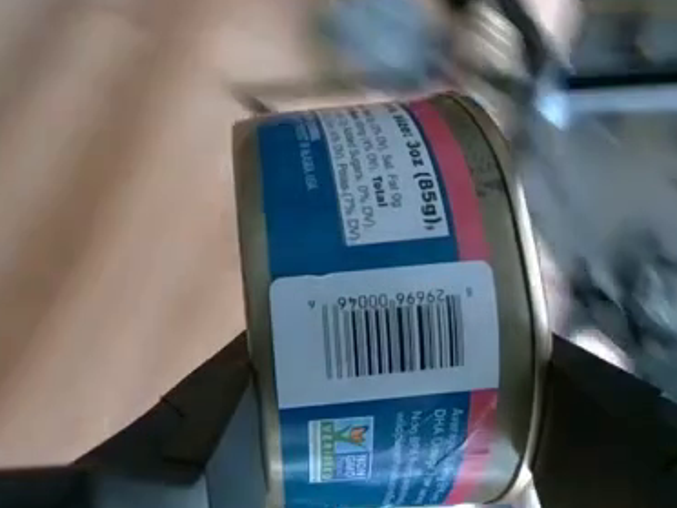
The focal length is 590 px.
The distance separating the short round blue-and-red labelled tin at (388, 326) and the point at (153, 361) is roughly 0.304 meters.
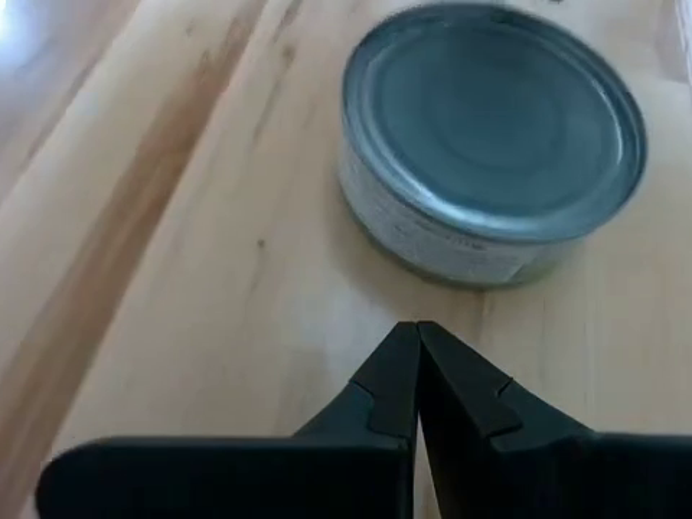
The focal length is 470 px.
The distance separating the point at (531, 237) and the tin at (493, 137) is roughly 0.030 meters.
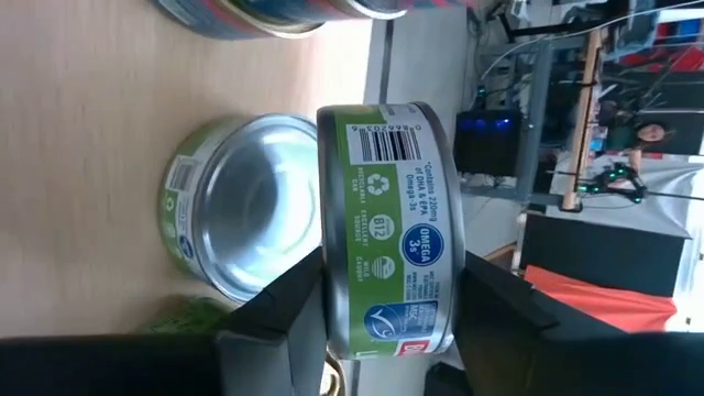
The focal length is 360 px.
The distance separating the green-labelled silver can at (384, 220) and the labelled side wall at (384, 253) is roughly 0.008 meters.
